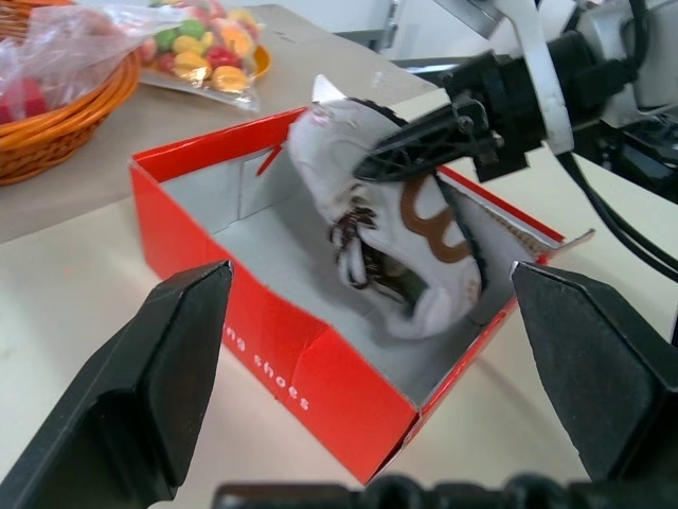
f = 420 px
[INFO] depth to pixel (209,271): 9.0 centimeters
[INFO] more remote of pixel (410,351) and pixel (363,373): pixel (410,351)
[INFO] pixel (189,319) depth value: 7.4 centimeters
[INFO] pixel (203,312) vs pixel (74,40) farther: pixel (74,40)
